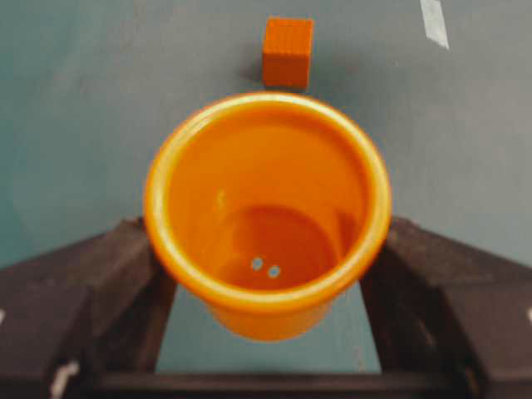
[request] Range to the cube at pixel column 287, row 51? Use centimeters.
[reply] Roughly 26.3 cm.
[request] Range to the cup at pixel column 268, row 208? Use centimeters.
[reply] Roughly 15.7 cm.
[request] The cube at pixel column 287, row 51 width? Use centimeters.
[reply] Roughly 2.4 cm.
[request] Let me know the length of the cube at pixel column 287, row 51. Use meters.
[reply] Roughly 0.034 m.
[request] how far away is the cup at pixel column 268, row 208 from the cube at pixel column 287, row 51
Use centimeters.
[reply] Roughly 13.1 cm.
